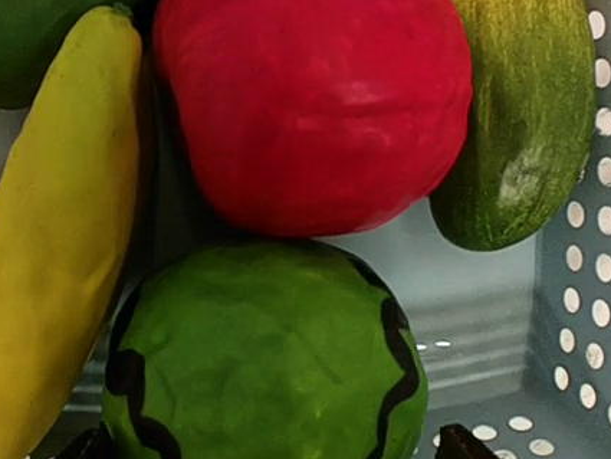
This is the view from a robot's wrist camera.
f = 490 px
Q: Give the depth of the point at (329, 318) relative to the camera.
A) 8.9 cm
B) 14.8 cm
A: A
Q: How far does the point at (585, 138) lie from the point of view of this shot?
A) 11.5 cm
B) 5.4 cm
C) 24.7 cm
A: A
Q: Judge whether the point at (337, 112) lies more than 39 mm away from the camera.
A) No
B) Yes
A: B
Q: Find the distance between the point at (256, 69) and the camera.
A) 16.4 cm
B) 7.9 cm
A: B
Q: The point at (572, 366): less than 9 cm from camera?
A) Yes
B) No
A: B
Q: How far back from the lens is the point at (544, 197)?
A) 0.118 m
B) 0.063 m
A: A
